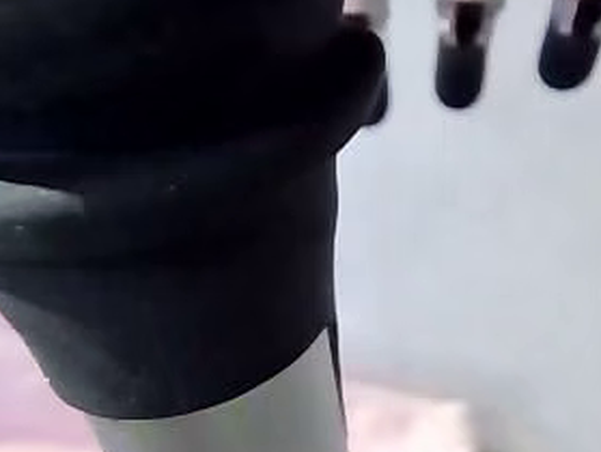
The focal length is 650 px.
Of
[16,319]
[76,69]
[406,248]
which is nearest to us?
[76,69]

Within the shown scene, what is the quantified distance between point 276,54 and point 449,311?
0.413 meters

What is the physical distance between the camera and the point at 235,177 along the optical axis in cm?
6.9

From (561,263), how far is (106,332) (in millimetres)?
414

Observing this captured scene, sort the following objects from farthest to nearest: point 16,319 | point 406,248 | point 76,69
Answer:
point 406,248 → point 16,319 → point 76,69

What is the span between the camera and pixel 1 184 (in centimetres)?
6.9

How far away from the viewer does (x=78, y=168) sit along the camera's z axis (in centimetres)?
6.8

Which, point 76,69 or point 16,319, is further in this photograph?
point 16,319

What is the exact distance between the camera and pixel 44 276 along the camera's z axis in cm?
7.7

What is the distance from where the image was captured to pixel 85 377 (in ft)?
0.285

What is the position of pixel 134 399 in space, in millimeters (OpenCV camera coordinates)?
(-20, 21, 88)

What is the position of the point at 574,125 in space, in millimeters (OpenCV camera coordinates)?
(185, -68, 415)

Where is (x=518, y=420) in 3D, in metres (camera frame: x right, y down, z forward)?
(0.161, 0.145, 0.473)

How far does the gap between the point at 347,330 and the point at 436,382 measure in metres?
0.076

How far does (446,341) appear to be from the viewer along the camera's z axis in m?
0.462

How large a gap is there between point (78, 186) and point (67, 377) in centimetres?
3.2

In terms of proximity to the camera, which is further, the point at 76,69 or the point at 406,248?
the point at 406,248

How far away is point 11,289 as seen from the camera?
79 mm

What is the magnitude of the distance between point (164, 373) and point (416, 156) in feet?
1.198

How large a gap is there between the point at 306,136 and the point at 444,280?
15.60 inches

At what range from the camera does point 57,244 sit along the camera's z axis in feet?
0.232

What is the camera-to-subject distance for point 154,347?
8.2 cm
